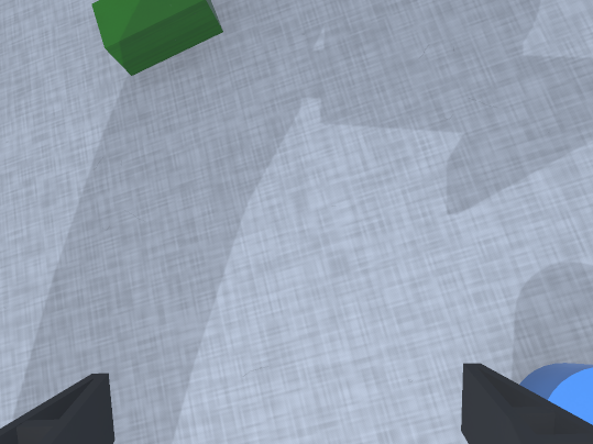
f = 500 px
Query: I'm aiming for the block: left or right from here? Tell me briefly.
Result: For the block, it's left.
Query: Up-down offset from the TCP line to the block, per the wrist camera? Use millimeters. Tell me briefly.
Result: The block is 112 millimetres up.
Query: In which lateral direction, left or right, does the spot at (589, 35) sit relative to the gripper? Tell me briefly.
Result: Right, judging by the image.
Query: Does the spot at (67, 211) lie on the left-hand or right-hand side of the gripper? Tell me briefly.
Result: Should be left.
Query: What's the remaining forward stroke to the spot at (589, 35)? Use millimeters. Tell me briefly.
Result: 113 millimetres in the pointing direction.
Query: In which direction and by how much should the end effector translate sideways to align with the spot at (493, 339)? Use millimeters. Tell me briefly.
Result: Just about 77 millimetres right.
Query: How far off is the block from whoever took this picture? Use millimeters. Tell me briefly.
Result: The depth is 225 millimetres.
